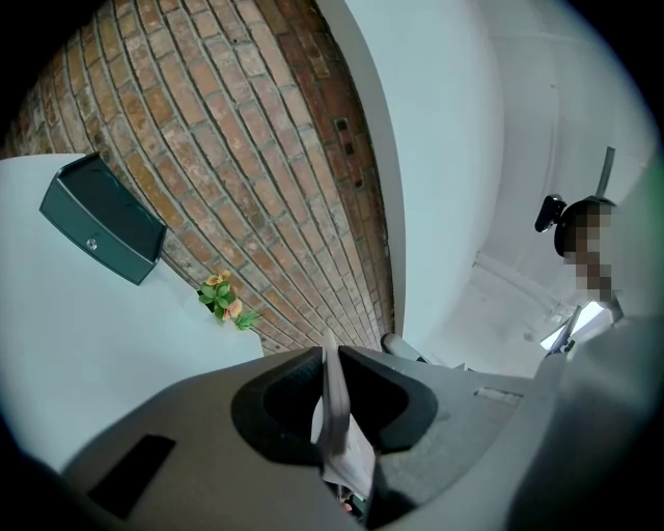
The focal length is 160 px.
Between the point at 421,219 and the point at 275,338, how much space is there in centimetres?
81.4

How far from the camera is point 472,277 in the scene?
206.2 centimetres

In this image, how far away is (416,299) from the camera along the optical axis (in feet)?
3.15

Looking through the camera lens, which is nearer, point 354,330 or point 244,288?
point 244,288

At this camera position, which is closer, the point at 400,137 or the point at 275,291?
the point at 400,137

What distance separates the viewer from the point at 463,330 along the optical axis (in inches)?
96.93

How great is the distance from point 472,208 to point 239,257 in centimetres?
131.9

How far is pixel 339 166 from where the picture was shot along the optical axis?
447 millimetres

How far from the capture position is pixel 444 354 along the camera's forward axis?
7.968 feet

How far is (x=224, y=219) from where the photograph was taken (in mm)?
360

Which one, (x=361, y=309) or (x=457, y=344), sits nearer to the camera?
(x=361, y=309)

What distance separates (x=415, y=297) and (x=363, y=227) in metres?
0.62

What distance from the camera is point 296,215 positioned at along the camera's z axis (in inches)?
18.05

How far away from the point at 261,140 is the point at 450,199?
78.7 cm

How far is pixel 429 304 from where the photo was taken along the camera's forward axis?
3.938 feet

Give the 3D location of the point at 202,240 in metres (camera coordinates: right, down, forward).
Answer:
(-0.351, -0.071, 0.351)

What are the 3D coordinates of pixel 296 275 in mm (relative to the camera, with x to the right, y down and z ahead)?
(-132, 34, 564)

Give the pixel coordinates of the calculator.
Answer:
(334, 419)
